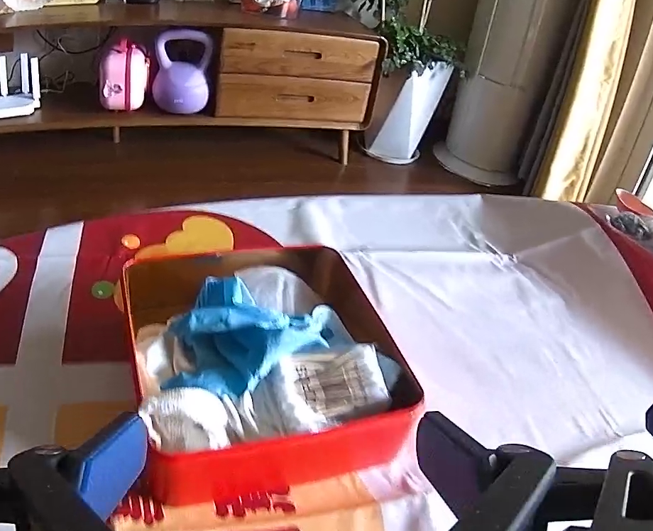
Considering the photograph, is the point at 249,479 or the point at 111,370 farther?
the point at 111,370

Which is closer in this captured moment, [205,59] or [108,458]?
[108,458]

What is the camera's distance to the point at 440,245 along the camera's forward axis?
0.61 metres

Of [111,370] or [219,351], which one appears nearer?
[219,351]

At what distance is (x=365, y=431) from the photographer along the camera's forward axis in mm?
320

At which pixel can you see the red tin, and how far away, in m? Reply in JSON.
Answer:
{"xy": [288, 460], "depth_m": 0.308}

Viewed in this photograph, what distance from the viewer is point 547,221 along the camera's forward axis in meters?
0.65

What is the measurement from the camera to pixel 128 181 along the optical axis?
1.52 metres

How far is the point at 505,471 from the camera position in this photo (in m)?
0.09

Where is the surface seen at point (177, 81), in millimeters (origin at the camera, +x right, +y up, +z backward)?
(-445, 564, -1506)

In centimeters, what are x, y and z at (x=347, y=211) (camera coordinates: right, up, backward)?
(2.5, 6.5, -63.1)

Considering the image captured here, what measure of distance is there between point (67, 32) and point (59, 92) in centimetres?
22.4

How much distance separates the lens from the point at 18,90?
4.875 feet

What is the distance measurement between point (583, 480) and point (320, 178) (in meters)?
1.69

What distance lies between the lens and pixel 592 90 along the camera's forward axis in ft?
5.11

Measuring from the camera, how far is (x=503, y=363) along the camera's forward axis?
1.549 feet

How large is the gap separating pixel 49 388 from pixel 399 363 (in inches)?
10.25

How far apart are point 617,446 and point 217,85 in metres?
1.46
